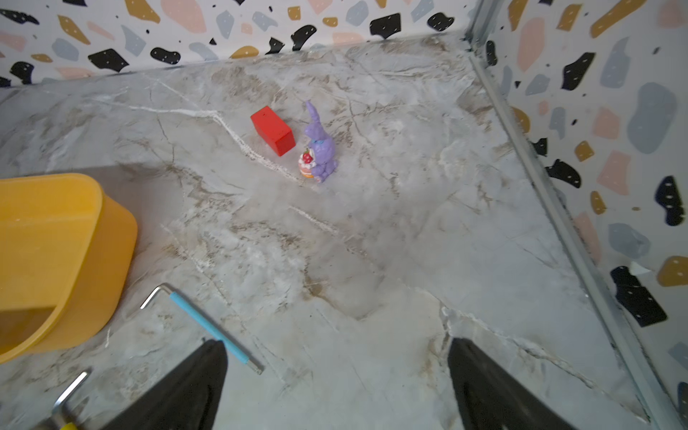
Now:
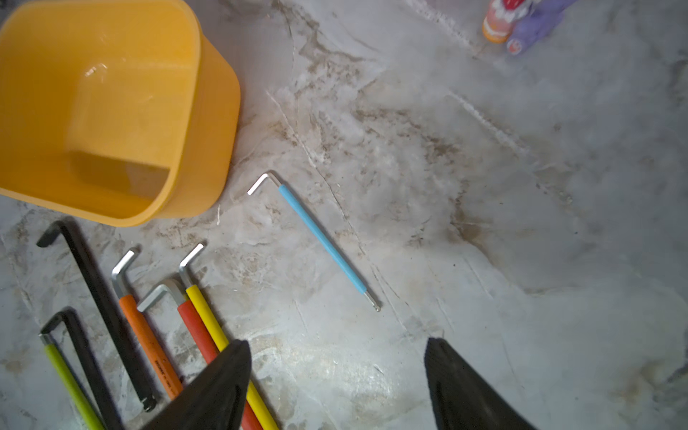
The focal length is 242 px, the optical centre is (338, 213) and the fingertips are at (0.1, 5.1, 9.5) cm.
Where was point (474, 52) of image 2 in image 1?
[300, 183]
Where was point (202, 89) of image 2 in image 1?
[101, 231]
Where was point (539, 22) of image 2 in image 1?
[321, 168]
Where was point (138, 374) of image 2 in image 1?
out of view
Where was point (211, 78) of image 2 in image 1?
[110, 222]
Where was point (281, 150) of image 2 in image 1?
[173, 265]
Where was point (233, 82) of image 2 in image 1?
[131, 222]
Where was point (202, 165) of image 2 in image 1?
[95, 289]
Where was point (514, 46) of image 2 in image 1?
[317, 179]
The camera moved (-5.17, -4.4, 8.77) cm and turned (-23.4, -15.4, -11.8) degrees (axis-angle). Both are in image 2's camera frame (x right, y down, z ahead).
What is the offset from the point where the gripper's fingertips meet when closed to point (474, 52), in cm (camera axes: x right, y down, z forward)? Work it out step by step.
In image 1: (300, 183)
Lens distortion: small
Without the rotation = (300, 183) rotated by (23.4, 15.4, 11.8) degrees = (385, 70)
Shift in x = 385 - 474 = -89 px
Pixels from centre = 385 - 338 = 47 px
Depth = (focal length * move right - pixels from centre * move ahead) / shift = (242 * (-5.17) - 47 * 8.77) / (-89) = (-1251.14 - 412.19) / (-89) = -1663.33 / (-89) = 18.7 cm
Right of the camera ≈ 10.5 cm
Down from the camera ≈ -11.6 cm
Offset = (right, down, depth) - fingertips = (10.5, -11.6, 18.7) - (0.1, 5.1, 9.5) = (10.4, -16.7, 9.2) cm
Between the fingers? no
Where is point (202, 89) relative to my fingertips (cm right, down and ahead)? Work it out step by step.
In image 1: (101, 231)
Lens distortion: small
Without the rotation = (101, 231) rotated by (23.4, 15.4, 11.8) degrees = (201, 97)
Shift in y = 97 - 89 = 8 px, too small to triangulate
Estimated depth ≈ 17.1 cm
Right of the camera ≈ -9.6 cm
Down from the camera ≈ -8.2 cm
Offset = (right, down, depth) - fingertips = (-9.6, -8.2, 17.1) - (0.1, 5.1, 9.5) = (-9.7, -13.3, 7.6) cm
Between the fingers? no
